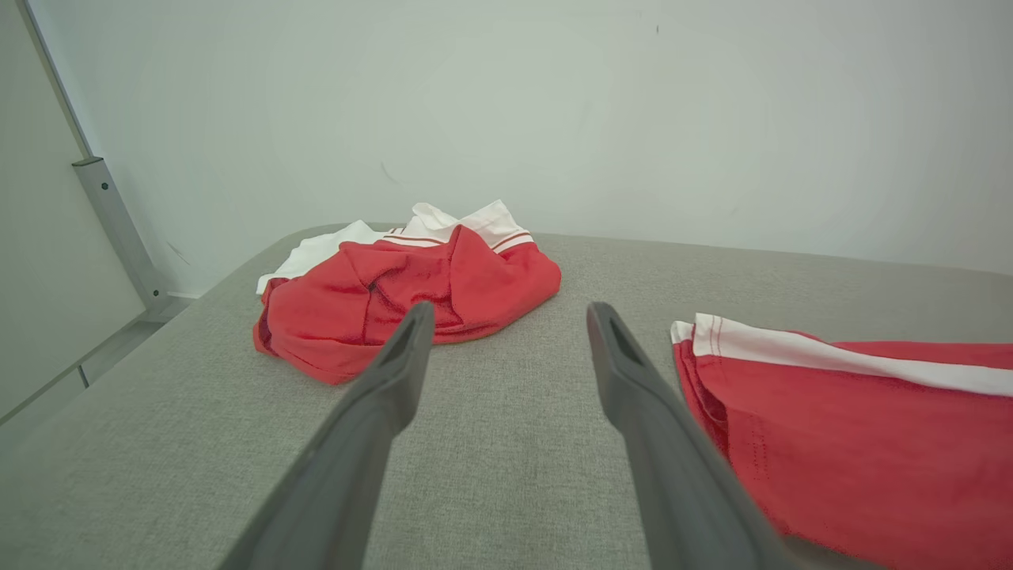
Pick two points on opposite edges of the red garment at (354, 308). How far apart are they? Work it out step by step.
Actual size: about 22.2 cm
Edge pixels: (254, 341), (537, 249)
Size in the image = sqrt((537 - 254)^2 + (341 - 249)^2) = 298 px
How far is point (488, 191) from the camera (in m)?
0.610
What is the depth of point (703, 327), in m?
0.276
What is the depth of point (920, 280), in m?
0.410
